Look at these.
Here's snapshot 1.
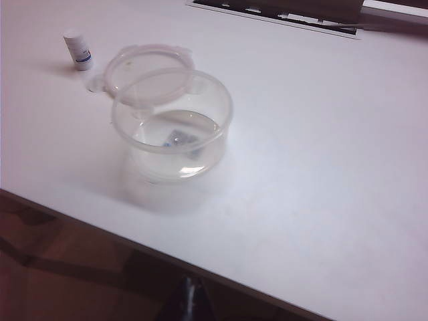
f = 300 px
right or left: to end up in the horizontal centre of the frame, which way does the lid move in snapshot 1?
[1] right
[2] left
[1] right
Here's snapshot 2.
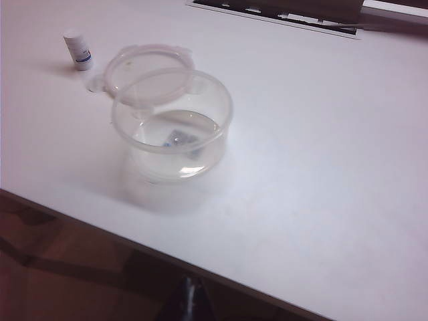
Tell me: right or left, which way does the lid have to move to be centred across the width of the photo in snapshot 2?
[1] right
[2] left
[1] right
